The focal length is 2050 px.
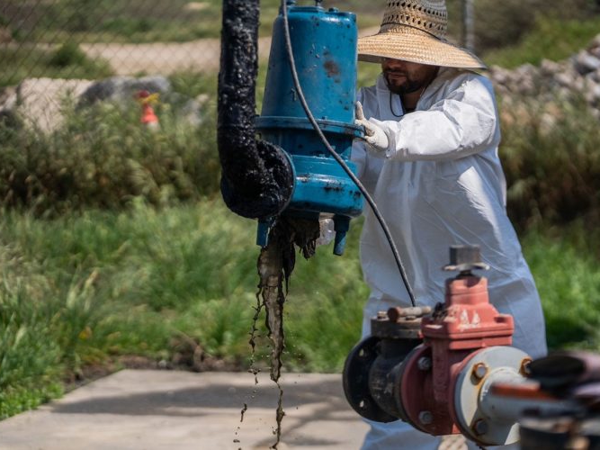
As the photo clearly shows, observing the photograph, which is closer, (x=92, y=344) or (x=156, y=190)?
(x=92, y=344)

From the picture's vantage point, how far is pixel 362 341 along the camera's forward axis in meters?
4.53

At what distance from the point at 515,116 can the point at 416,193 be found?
6.29 metres

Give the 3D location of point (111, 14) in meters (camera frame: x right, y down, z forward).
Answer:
(-1.48, -1.65, 16.08)

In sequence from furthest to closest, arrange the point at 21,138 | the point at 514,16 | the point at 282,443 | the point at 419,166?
the point at 514,16 > the point at 21,138 > the point at 282,443 > the point at 419,166

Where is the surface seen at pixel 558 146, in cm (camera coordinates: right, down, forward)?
(150, -46, 1194)

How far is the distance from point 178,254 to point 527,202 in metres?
2.41

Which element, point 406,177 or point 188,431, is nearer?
point 406,177

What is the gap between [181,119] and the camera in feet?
42.6

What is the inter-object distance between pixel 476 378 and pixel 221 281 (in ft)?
21.8

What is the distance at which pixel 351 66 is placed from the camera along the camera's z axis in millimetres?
4646

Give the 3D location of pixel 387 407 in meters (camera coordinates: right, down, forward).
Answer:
(0.18, 0.37, 4.19)

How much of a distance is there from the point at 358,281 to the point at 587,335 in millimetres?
1382

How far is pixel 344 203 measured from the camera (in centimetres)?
462

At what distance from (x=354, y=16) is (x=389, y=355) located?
2.84 ft

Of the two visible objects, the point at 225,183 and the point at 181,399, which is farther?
the point at 181,399

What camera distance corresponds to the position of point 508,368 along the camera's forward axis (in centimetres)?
387

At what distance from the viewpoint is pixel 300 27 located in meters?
4.60

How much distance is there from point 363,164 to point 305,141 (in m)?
1.79

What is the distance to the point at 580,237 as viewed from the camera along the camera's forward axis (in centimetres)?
1149

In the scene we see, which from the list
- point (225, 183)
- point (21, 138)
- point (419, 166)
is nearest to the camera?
point (225, 183)

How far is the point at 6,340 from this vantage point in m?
8.59

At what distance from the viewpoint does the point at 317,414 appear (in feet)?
26.7
